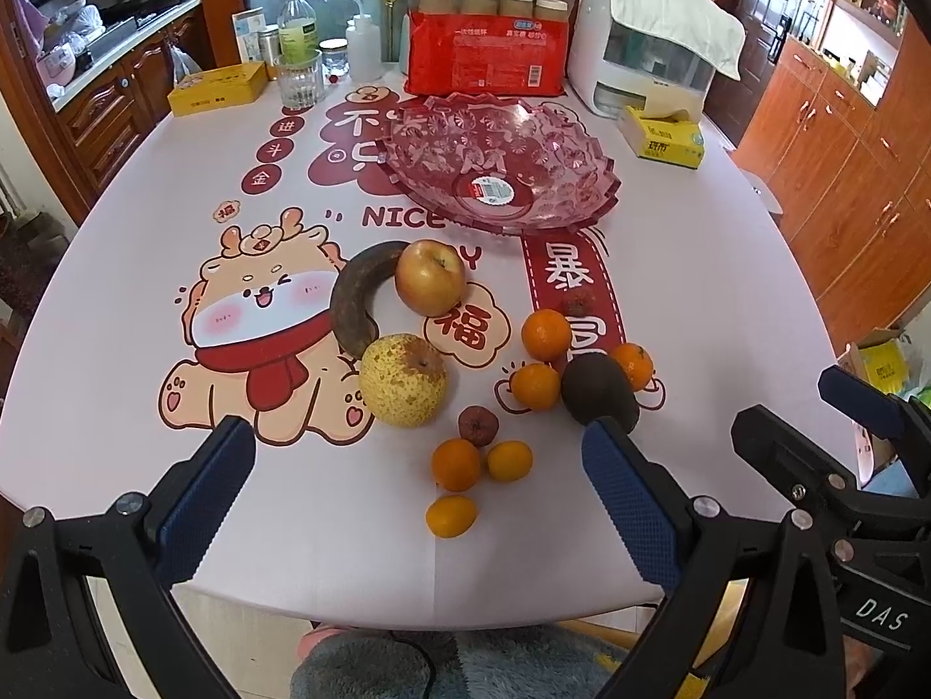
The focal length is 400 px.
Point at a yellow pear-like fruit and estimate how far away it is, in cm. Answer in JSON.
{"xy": [403, 376], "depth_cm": 27.0}
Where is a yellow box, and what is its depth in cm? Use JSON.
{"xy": [665, 139], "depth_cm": 49.7}
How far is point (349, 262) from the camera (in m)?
0.37
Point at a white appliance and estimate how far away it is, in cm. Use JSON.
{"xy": [650, 43], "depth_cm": 45.8}
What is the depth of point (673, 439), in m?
0.30
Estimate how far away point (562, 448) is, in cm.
29.8
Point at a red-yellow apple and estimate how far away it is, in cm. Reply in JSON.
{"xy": [428, 274], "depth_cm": 32.5}
